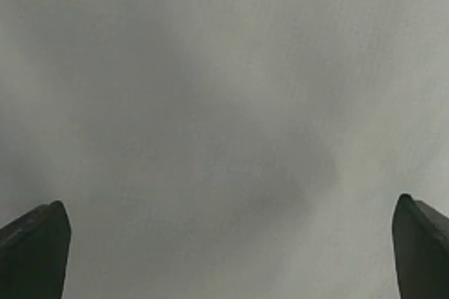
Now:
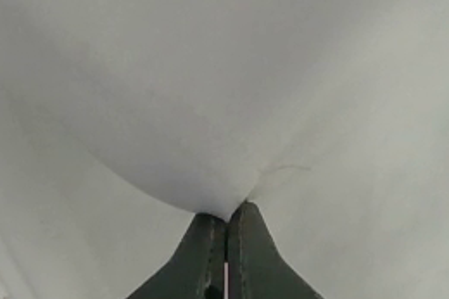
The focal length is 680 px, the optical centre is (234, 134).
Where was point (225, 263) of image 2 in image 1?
on the gripper
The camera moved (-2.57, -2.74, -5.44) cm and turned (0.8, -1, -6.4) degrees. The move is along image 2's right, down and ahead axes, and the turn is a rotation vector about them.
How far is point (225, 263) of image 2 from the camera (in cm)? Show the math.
Match in image 1: it moves with the camera, so can't triangulate
Estimated depth ≈ 11.0 cm
